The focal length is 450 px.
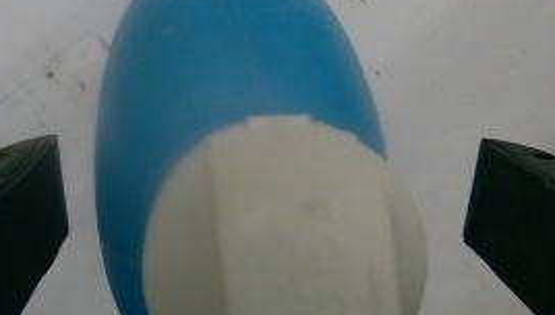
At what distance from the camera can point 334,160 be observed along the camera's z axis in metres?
0.049

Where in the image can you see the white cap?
[286, 239]

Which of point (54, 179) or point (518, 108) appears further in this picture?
point (518, 108)

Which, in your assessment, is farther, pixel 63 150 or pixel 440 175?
pixel 440 175

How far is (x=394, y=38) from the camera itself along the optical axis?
25.1 centimetres

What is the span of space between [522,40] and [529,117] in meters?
0.044

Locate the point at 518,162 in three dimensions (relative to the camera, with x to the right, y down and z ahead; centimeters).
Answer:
(4.4, 0.1, 8.9)

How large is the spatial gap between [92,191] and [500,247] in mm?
188

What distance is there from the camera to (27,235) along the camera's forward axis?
0.259 feet

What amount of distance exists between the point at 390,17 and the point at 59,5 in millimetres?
175

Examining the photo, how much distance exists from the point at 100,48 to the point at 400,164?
0.173 m

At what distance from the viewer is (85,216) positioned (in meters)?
0.223

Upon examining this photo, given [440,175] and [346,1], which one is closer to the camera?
[346,1]

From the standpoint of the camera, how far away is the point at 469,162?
0.268 m

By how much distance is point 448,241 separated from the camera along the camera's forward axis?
0.886 feet

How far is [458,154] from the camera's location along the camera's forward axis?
0.874ft

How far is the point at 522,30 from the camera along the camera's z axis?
0.267m

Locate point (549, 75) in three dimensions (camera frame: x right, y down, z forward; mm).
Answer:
(154, -47, 274)
